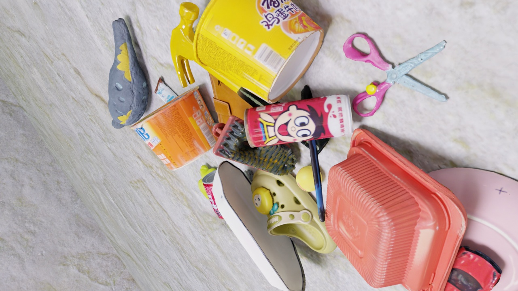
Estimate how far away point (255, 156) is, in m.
0.545
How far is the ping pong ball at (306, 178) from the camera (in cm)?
57.8
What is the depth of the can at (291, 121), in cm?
47.8
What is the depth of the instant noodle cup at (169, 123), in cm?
71.9
